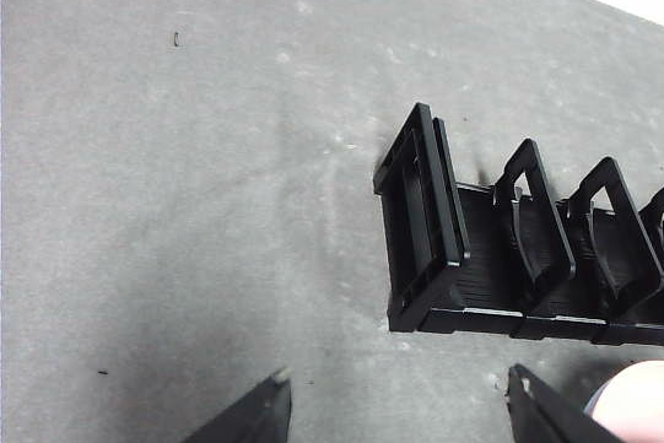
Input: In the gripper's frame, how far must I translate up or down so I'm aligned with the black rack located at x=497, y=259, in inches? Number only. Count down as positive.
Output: 3.0
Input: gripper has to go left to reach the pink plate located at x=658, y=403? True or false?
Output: False.
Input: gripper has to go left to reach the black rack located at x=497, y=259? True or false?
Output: False.
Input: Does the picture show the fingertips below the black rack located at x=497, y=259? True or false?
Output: True.
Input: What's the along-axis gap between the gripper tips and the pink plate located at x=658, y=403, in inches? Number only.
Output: 7.8
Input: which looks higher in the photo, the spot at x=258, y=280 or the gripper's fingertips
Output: The spot at x=258, y=280.
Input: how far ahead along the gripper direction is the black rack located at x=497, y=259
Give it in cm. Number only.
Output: 27.4
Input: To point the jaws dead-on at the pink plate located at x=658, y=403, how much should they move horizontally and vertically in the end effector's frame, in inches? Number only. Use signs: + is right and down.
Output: [6.4, 5.8]
